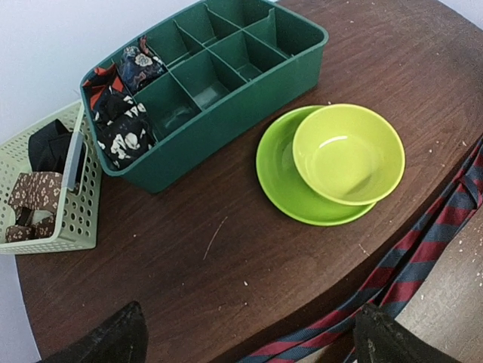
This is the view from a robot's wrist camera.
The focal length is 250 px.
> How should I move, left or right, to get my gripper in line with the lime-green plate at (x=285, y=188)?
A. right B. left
A. right
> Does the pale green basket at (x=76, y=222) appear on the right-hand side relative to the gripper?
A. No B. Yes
A. No
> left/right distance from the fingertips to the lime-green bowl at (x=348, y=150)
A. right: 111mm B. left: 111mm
A. right: 111mm
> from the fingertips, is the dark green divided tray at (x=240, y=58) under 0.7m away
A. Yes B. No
A. Yes
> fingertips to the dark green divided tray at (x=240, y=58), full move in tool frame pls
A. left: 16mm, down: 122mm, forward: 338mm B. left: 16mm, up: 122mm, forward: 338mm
B. left: 16mm, up: 122mm, forward: 338mm
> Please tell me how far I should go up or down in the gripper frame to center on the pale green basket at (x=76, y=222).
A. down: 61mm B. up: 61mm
A. down: 61mm
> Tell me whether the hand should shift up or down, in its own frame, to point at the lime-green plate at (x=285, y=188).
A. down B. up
A. down
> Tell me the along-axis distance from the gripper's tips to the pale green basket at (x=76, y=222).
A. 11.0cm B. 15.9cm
B. 15.9cm
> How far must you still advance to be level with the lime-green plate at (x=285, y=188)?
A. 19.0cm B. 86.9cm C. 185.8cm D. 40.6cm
A. 19.0cm
